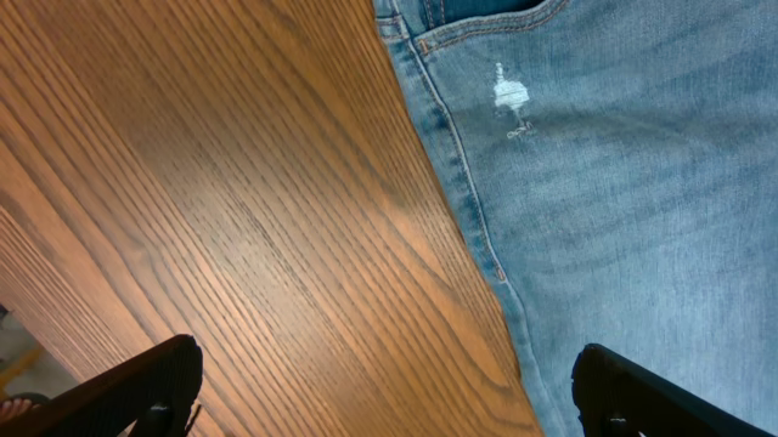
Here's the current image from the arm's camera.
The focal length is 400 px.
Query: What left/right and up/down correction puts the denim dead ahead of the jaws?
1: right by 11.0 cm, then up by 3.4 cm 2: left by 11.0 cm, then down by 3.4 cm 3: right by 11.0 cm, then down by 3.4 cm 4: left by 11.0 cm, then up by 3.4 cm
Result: 1
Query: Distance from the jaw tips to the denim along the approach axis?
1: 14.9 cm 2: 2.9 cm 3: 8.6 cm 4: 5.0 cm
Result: 1
